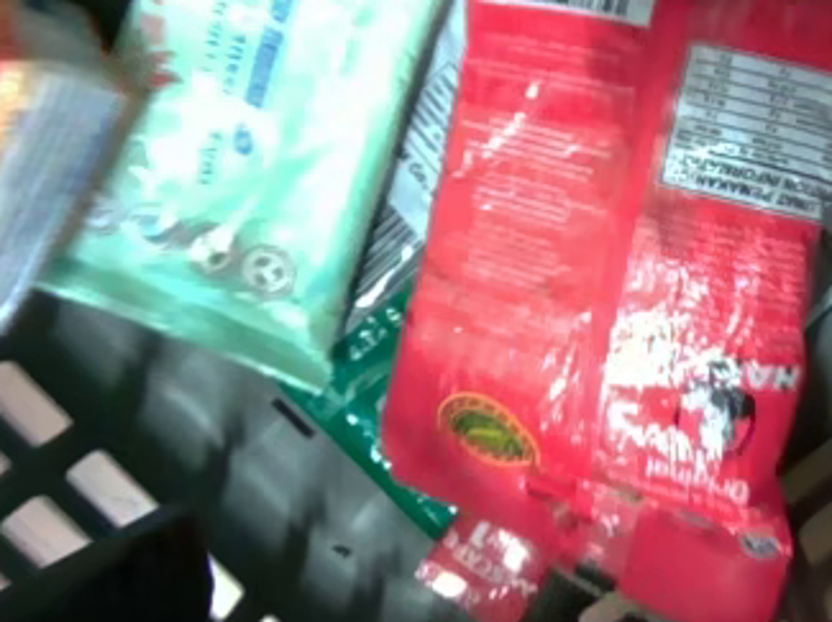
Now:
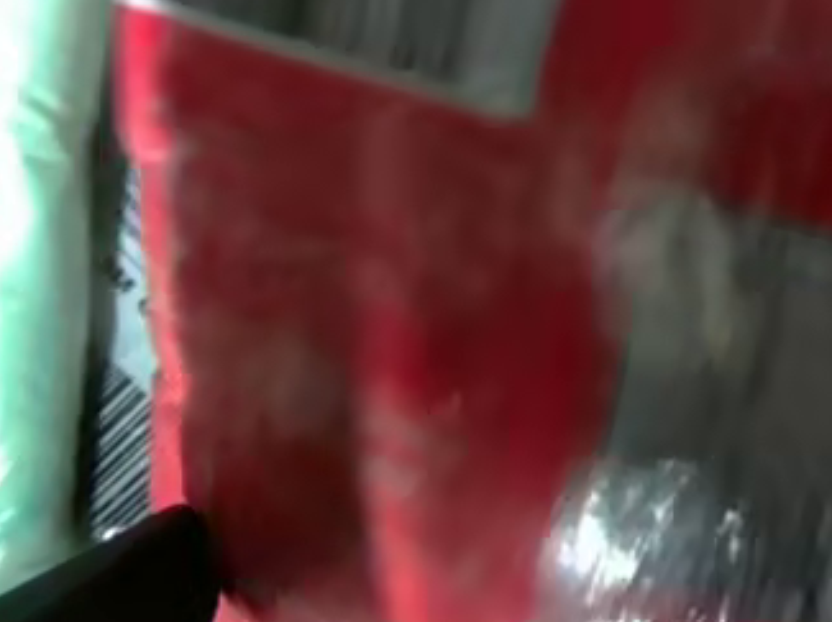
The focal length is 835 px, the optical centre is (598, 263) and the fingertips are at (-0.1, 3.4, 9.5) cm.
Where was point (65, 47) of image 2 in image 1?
[424, 27]
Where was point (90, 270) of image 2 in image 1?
[396, 142]
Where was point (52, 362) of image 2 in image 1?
[370, 189]
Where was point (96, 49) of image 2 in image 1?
[432, 32]
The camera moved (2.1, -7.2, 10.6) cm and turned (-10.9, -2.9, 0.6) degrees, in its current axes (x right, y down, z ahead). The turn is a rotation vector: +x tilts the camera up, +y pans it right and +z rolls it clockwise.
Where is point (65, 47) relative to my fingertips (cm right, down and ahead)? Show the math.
Match in image 1: (424, 27)
Lens distortion: small
Without the rotation = (424, 27) rotated by (10.9, 2.9, -0.6) degrees = (453, -151)
Shift in x = 453 - 65 = 388 px
Pixels from centre = 453 - 598 = -145 px
Depth = (focal length * move right - pixels from centre * move ahead) / shift = (835 * 2.1 - (-145) * 10.6) / 388 = (1753.5 - (-1537)) / 388 = 3290.5 / 388 = 8.5 cm
Right of the camera = (x - centre x) * depth / focal length = (65 - 598) * 8.5 / 835 = -5.4 cm
Down from the camera = (y - centre y) * depth / focal length = (47 - 263) * 8.5 / 835 = -2.2 cm
From the fingertips = (right, down, depth) - fingertips = (-5.4, -2.2, 8.5) - (-0.1, 3.4, 9.5) = (-5.3, -5.6, -1.0) cm
Between the fingers? no
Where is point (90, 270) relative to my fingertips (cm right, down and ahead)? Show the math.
Match in image 1: (396, 142)
Lens distortion: small
Without the rotation = (396, 142) rotated by (10.9, 2.9, -0.6) degrees = (430, -23)
Shift in x = 430 - 90 = 340 px
Pixels from centre = 430 - 598 = -168 px
Depth = (focal length * move right - pixels from centre * move ahead) / shift = (835 * 2.1 - (-168) * 10.6) / 340 = (1753.5 - (-1780.8)) / 340 = 3534.3 / 340 = 10.4 cm
Right of the camera = (x - centre x) * depth / focal length = (90 - 598) * 10.4 / 835 = -6.3 cm
Down from the camera = (y - centre y) * depth / focal length = (270 - 263) * 10.4 / 835 = 0.1 cm
From the fingertips = (right, down, depth) - fingertips = (-6.3, 0.1, 10.4) - (-0.1, 3.4, 9.5) = (-6.2, -3.3, 0.9) cm
Between the fingers? no
